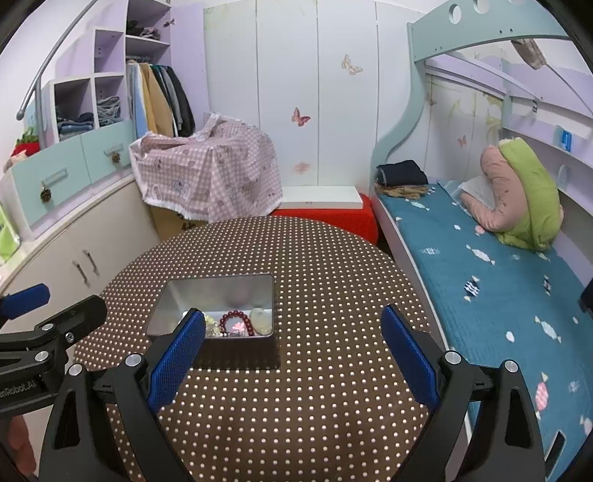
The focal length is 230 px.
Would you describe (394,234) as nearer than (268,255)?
No

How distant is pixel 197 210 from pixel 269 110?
36.46 inches

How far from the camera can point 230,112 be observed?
4.630 ft

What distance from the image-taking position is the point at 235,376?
0.230 meters

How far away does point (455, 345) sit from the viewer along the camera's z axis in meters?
0.510

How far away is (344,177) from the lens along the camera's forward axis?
5.398 feet

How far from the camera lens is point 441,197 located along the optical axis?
136.0cm

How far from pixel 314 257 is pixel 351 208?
3.554 ft

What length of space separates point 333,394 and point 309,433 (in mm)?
53

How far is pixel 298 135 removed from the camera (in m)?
1.504

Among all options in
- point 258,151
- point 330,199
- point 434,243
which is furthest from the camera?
point 330,199

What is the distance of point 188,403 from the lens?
0.194 metres

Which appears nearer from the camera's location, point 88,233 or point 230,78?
point 88,233

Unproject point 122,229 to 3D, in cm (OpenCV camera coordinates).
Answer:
(-78.7, -5.8, 84.9)

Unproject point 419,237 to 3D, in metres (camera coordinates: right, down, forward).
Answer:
(0.574, -0.022, 0.987)

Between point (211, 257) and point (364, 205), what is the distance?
1.235m

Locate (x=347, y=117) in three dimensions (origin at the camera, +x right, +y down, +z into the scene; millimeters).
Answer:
(346, -832, 1405)

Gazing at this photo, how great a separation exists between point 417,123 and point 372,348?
1634 millimetres

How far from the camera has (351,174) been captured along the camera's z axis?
5.324 feet

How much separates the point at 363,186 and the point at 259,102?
960 mm

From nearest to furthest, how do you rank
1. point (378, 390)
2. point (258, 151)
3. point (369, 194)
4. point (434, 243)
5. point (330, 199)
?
point (378, 390), point (434, 243), point (258, 151), point (330, 199), point (369, 194)

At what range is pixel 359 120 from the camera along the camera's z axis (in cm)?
140.8
